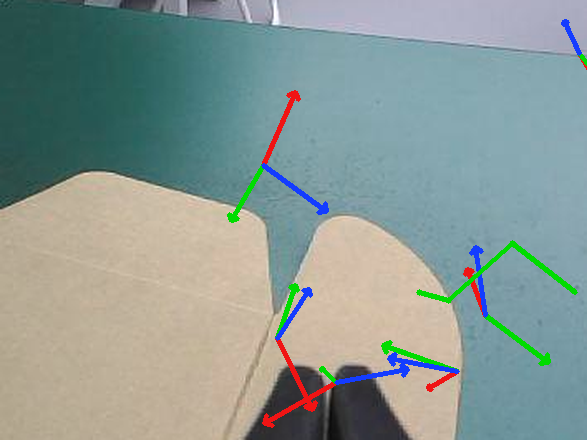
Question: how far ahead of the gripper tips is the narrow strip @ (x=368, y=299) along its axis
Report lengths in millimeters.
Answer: Around 304 mm

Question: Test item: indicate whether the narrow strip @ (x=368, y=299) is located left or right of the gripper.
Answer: Right

